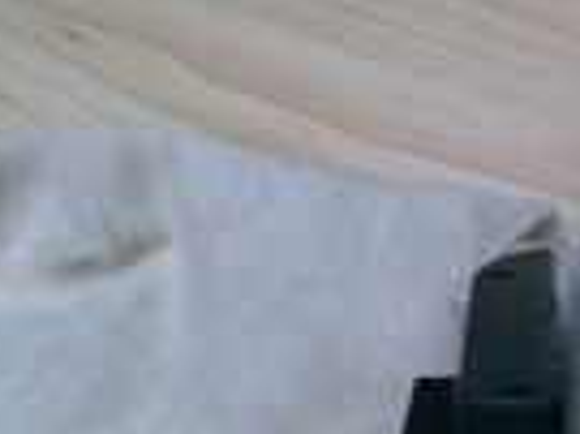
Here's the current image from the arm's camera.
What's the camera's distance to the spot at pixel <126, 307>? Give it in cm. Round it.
17 cm
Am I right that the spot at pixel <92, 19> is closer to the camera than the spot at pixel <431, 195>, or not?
nope
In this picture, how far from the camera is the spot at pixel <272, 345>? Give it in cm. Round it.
16 cm
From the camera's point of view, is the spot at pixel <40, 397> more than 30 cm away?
nope
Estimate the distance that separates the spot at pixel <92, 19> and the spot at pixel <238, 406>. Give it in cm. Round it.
12 cm
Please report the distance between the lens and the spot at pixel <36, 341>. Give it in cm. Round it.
17 cm
